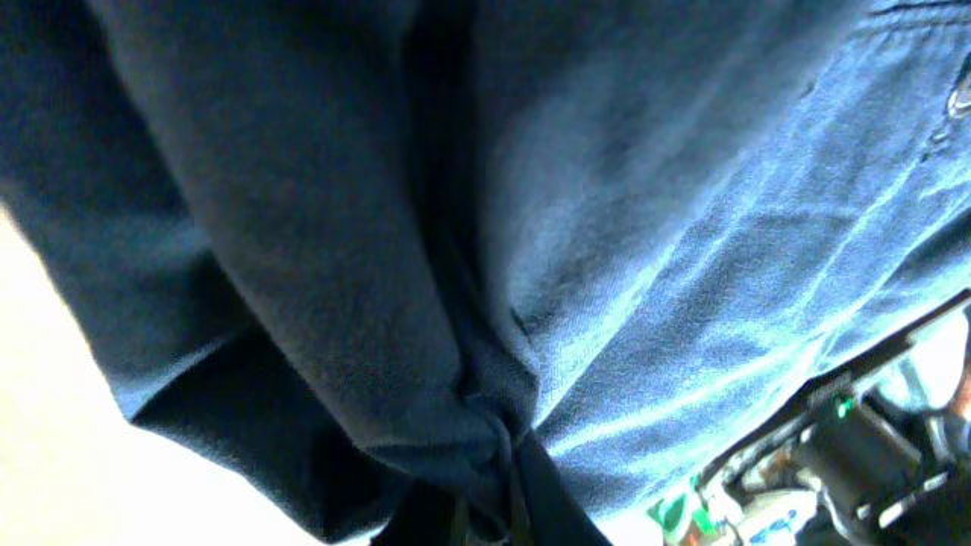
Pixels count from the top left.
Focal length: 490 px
How far are you from the cloth near (430, 228)? Measure from the fingertips. [millimeters] -> Approximately 44 millimetres.
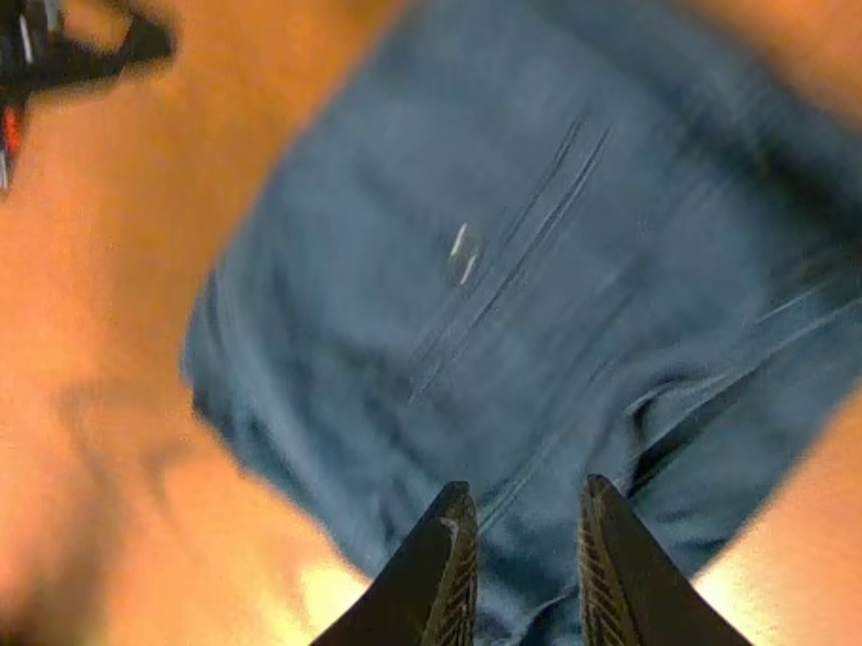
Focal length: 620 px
How far are you from the cloth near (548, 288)? Measure from the fingertips. [millimeters] -> Approximately 169 millimetres.
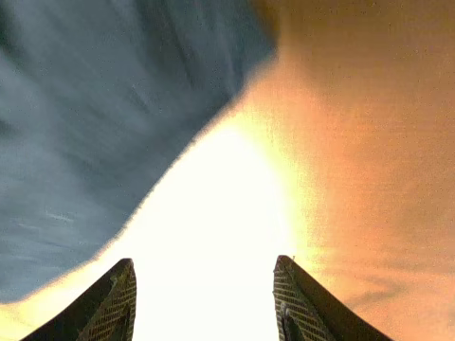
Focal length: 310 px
How far are you from the cloth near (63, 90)? Measure from the fingertips. [millimeters] -> Approximately 132 millimetres.
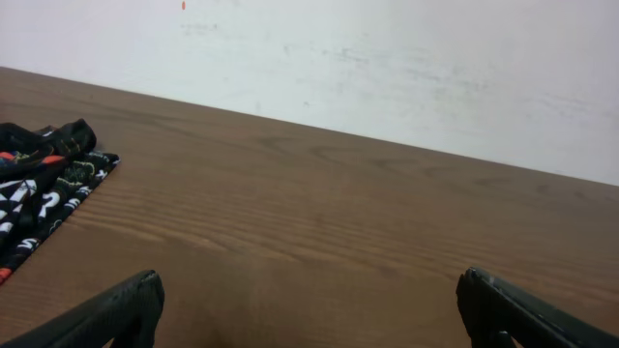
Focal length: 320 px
How far are you from the cloth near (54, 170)? Measure from the fingertips. [millimeters] -> Approximately 365 millimetres.
